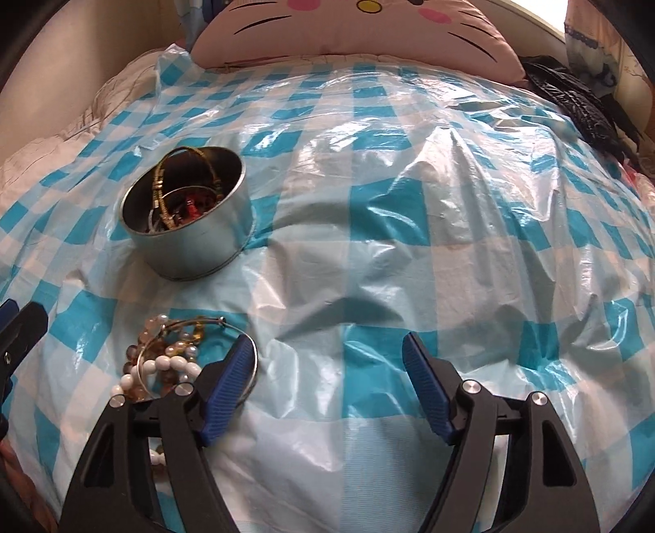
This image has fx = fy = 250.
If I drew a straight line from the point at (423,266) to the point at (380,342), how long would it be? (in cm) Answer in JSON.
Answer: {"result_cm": 5.4}
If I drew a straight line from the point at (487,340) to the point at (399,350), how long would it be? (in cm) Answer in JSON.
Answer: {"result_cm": 5.3}
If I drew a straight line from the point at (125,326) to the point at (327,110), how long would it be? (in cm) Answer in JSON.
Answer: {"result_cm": 33.8}
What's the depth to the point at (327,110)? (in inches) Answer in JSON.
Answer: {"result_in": 11.6}
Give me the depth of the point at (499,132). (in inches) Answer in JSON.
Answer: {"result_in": 11.5}
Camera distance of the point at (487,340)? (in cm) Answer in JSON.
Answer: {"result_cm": 11.8}
